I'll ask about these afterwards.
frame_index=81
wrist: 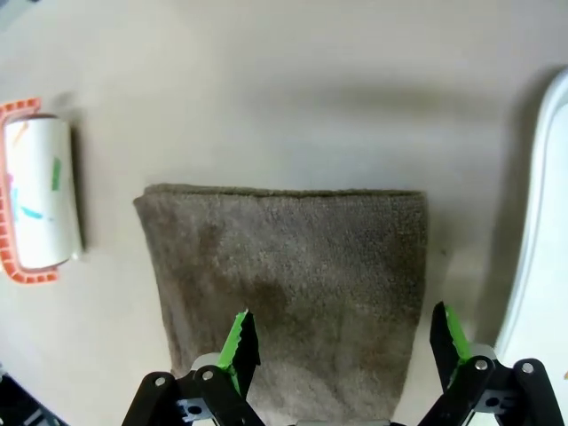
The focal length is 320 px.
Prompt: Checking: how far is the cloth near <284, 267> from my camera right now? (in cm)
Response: 16.2

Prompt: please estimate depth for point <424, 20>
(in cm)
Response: 12.0

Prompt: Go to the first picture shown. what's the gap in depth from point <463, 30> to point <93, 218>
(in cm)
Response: 9.8

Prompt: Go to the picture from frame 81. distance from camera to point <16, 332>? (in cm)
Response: 34.2

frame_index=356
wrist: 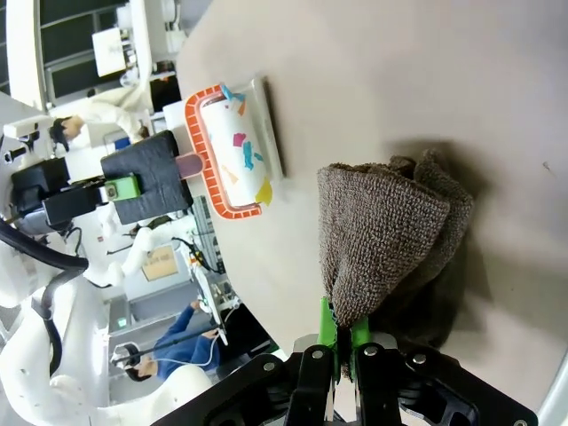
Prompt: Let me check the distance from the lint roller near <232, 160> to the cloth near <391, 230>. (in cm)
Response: 19.3

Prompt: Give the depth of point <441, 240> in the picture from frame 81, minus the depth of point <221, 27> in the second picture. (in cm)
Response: -20.7

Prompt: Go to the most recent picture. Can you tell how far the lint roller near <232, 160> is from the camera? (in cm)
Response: 27.5

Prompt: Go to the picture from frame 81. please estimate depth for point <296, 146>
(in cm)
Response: 15.4

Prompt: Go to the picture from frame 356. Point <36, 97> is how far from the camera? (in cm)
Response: 383.3

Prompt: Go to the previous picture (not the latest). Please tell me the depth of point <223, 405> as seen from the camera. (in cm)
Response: 7.5

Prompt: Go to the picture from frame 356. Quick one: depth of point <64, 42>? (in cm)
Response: 395.2

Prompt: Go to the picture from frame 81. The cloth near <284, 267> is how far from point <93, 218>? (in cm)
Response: 15.0

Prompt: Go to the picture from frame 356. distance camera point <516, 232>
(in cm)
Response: 12.0

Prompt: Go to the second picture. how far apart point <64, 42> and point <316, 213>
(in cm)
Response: 594.6

